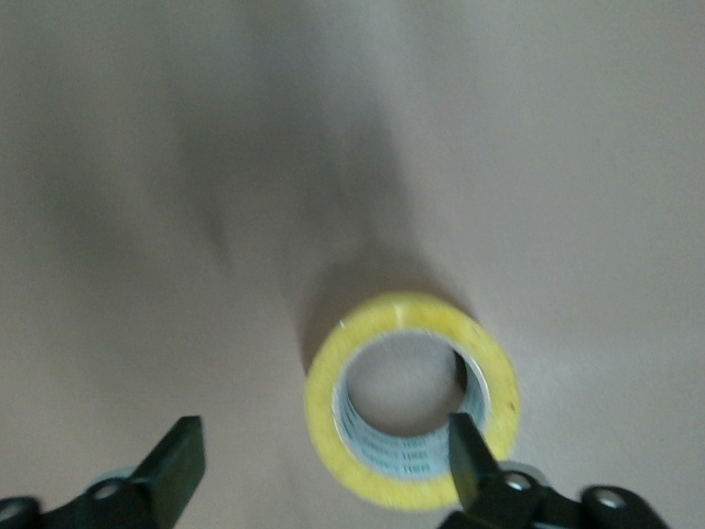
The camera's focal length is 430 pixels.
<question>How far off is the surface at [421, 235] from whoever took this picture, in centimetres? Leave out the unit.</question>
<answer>25.8</answer>
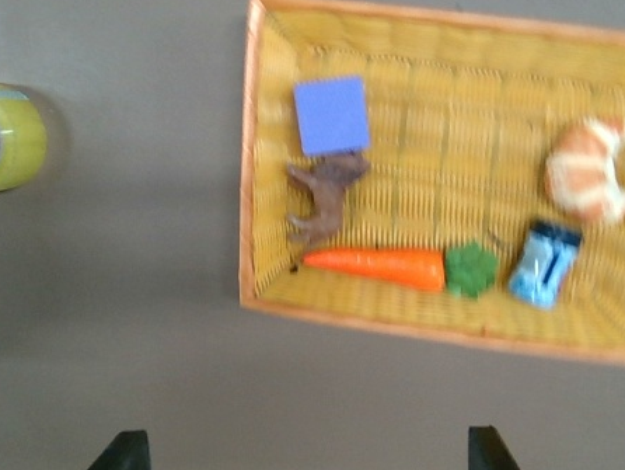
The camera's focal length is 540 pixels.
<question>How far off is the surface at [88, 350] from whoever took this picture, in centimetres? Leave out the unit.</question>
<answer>61.7</answer>
